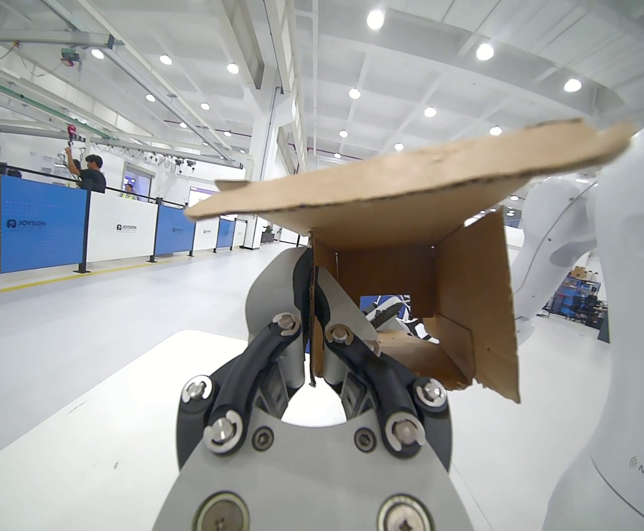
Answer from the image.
<question>Is the surface at <67, 199> at a shallower depth than the surface at <429, 456>?</question>
<answer>Nope</answer>
<question>Depth reading at the surface at <197, 298>? Report lengths in millimeters.</question>
<answer>2802</answer>
<question>distance the surface at <124, 206> and the surface at <429, 456>
Report lengths in millimeters.</question>
<answer>4259</answer>
<question>Tell me the distance between the camera and the surface at <560, 265>. Report lengths in millimeters.</question>
<answer>387</answer>
<question>Of the surface at <363, 364> and the surface at <124, 206>, which is a longer way from the camera?</question>
<answer>surface at <124, 206></answer>
<question>How far does the surface at <560, 265> sit from the surface at <363, 364>? Report lengths in millimeters.</question>
<answer>513</answer>
<question>Depth reading at the surface at <269, 385>? Report lengths in millimeters.</question>
<answer>79</answer>
